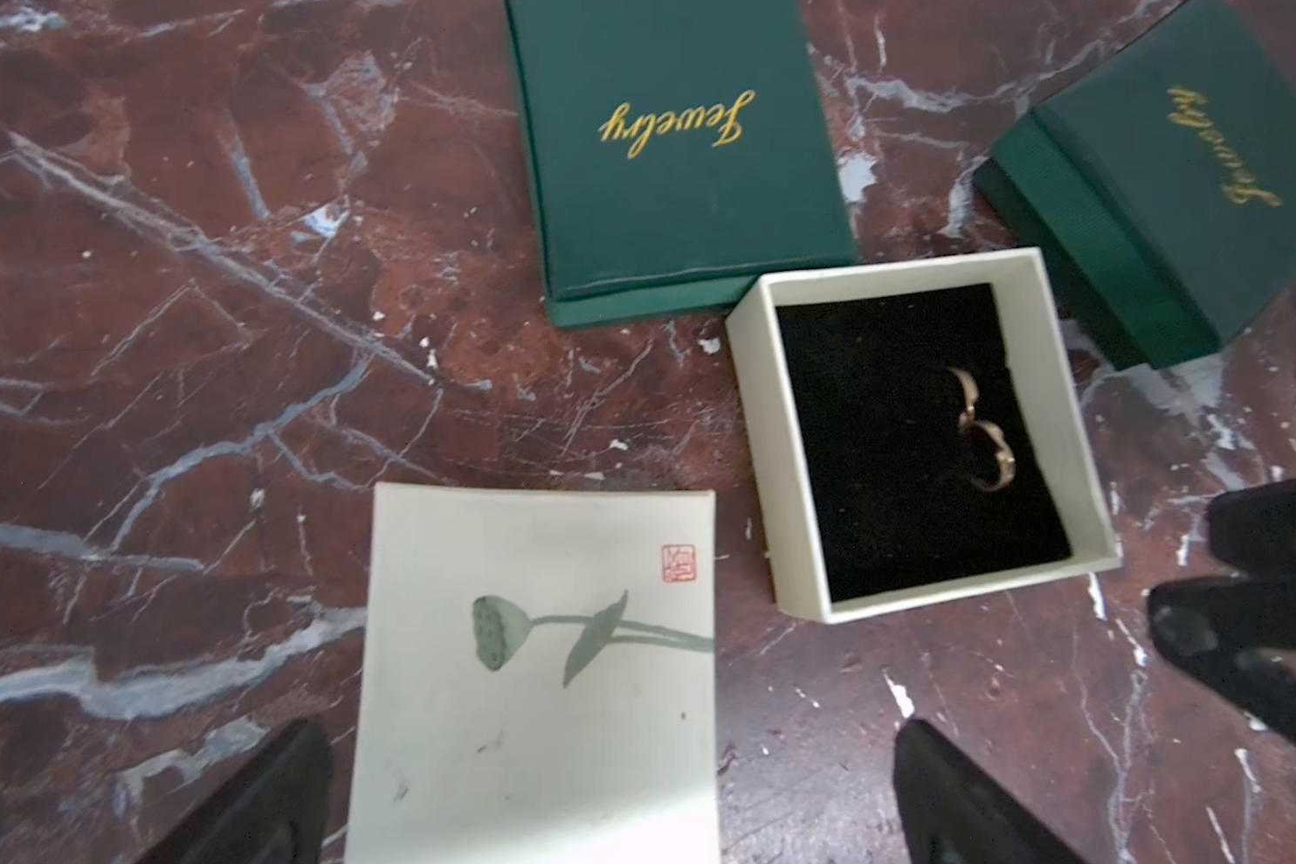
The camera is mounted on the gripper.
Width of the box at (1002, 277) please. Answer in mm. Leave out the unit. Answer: 90
